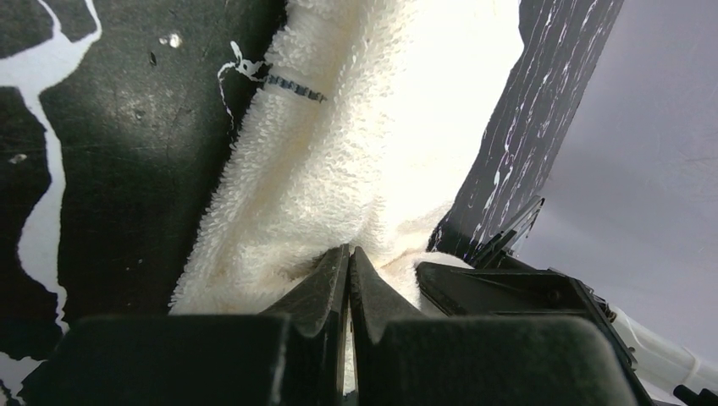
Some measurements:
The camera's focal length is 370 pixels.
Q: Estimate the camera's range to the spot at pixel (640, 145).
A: Approximately 0.609 meters
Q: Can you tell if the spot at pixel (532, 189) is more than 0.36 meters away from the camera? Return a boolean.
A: True
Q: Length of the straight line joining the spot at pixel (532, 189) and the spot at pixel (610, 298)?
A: Approximately 0.330 meters
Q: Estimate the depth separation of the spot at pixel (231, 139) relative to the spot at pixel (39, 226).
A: Approximately 0.027 meters
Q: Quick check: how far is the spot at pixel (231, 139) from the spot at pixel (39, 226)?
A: Approximately 0.044 meters
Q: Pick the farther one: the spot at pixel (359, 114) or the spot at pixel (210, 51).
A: The spot at pixel (359, 114)
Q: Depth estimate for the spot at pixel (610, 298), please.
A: Approximately 0.709 meters
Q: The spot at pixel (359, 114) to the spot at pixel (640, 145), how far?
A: Approximately 0.701 meters
